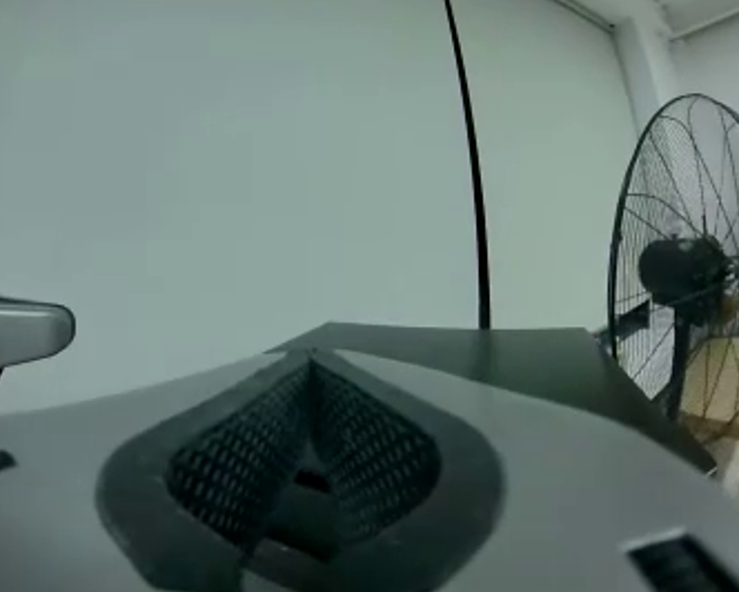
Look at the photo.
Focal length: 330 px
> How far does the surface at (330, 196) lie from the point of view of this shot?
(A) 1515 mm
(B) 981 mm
(B)
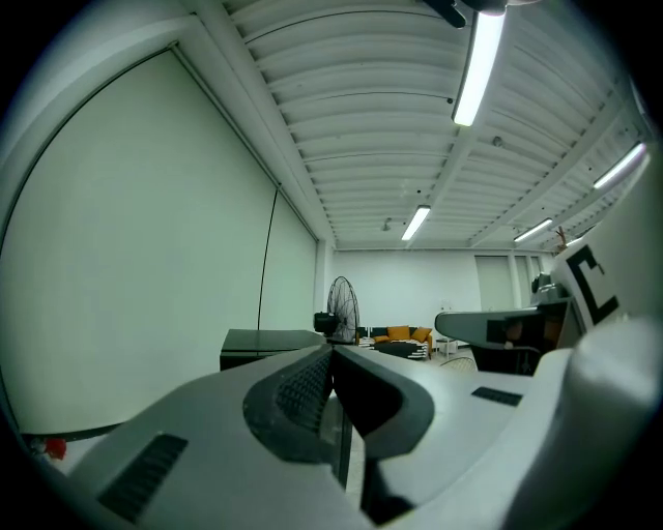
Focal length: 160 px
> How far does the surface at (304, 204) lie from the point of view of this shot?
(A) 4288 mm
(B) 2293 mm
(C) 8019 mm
(B)
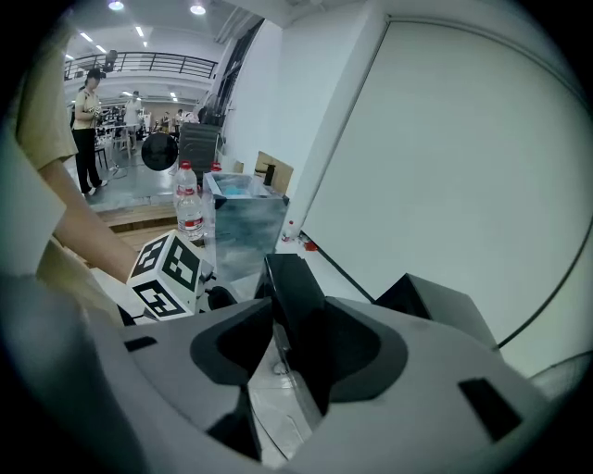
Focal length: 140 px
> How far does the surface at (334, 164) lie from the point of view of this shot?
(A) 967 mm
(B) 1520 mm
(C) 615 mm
(A)
